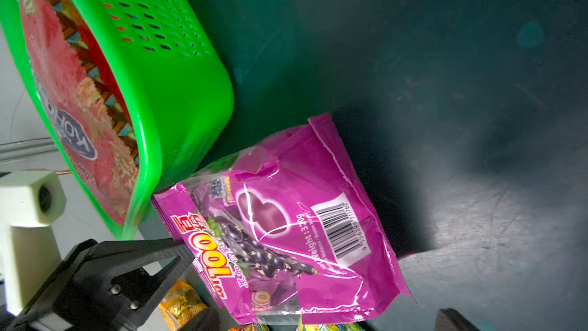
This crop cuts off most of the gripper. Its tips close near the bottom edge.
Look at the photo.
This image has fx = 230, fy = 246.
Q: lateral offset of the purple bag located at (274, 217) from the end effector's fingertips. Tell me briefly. 1.1 inches to the left, roughly.
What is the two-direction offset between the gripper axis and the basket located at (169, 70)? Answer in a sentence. Move the gripper 4.2 inches to the left and 3.5 inches up.
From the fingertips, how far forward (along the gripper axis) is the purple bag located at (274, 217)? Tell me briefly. The purple bag located at (274, 217): 2.0 inches.
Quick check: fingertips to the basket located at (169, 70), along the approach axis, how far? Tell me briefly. Close to 4.5 inches.
